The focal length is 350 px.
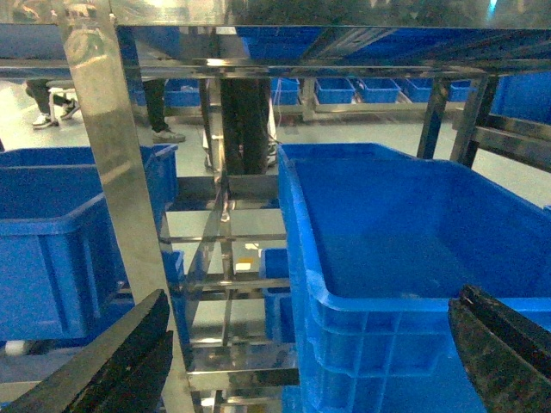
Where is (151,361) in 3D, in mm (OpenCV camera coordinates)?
(-34, 38, 89)

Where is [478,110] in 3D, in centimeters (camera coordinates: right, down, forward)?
(54.9, -29.7, 98.1)

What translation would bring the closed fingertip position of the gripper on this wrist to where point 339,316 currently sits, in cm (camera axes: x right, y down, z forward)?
(3.3, 5.4, 16.3)

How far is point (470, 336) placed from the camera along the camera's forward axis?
0.09 metres

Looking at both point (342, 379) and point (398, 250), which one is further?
point (398, 250)

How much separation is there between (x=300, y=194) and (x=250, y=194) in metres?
0.65

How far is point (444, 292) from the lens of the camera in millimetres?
564

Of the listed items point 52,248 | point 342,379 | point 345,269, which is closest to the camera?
point 342,379

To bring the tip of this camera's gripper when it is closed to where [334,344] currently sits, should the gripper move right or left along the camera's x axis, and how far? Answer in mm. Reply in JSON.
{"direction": "right", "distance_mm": 32}

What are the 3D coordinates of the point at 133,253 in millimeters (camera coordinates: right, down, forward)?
(-136, 35, 315)

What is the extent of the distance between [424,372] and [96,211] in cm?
42.3

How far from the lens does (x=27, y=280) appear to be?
1.360 feet

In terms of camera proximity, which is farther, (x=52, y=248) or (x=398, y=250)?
(x=398, y=250)

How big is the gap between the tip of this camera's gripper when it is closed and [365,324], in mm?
181

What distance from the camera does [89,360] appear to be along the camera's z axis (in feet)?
0.24

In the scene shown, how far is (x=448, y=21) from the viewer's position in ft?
0.78

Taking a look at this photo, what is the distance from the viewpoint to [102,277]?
48.2 centimetres

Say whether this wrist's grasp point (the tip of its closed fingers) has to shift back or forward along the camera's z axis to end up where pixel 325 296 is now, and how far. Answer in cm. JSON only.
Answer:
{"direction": "forward", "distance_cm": 16.6}

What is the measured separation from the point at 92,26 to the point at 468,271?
635 mm

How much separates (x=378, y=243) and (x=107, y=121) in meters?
0.56

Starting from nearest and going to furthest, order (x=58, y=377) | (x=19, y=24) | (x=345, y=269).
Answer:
(x=58, y=377) → (x=19, y=24) → (x=345, y=269)

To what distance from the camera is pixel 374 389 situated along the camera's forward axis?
0.30 metres

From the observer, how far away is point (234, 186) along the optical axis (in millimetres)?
1113

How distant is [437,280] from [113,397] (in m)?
0.60

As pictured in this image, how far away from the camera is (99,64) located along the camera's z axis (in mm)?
233

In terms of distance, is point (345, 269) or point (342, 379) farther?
point (345, 269)

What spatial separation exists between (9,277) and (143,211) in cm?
25.2
